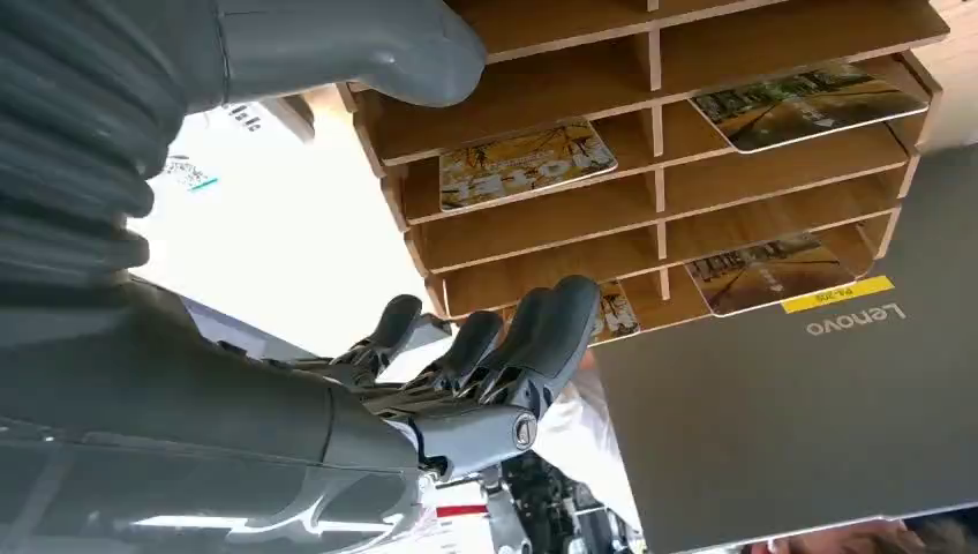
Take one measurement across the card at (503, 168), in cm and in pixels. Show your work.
Physical span ≈ 5.3 cm
Opposite edges: (440, 185), (603, 144)
Span in pixels = √((603 − 440)² + (185 − 144)²) = 168 px
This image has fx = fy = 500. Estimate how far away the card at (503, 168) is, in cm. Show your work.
Distance = focal length × physical span ÷ span in pixels = 500 × 5.3 ÷ 168 = 15.8 cm
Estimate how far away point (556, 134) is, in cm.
17.1
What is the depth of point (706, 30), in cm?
18.2
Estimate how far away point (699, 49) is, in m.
0.18
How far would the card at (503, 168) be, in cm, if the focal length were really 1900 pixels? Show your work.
Distance = focal length × physical span ÷ span in pixels = 1900 × 5.3 ÷ 168 = 59.9 cm
